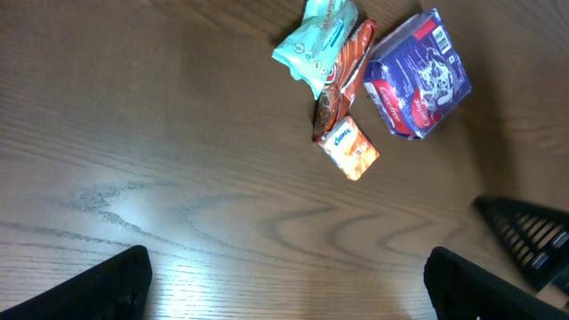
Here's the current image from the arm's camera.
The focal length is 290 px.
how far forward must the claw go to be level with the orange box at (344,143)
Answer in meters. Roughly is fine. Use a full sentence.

The remaining forward travel before the fingers are even with the orange box at (344,143) is 0.27 metres.

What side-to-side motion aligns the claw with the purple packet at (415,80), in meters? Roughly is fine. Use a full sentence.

To be in line with the purple packet at (415,80), the fingertips should slide 0.16 metres to the right.

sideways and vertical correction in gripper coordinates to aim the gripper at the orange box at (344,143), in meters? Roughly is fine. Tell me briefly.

It's 0.07 metres to the right and 0.07 metres down.

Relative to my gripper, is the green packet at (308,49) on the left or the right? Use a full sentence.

From the hand's current position, the green packet at (308,49) is to the right.

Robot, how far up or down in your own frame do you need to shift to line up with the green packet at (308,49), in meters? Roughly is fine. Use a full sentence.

In the gripper's frame, the green packet at (308,49) sits relative to its pointing line, up or down, at 0.04 metres up.

